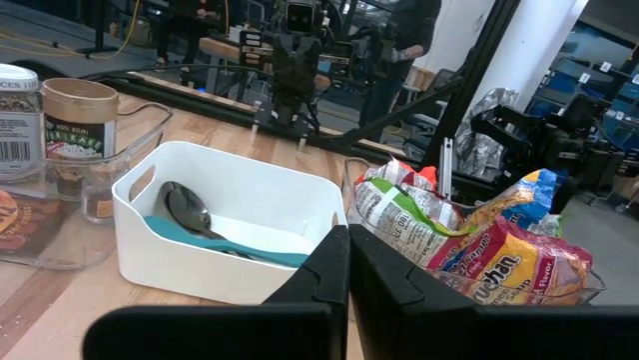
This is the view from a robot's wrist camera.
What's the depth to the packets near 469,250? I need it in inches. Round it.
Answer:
12
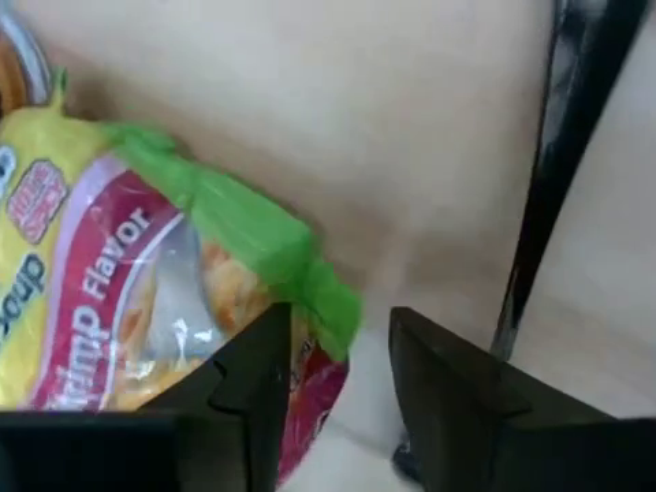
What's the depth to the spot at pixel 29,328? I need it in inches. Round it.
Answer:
4
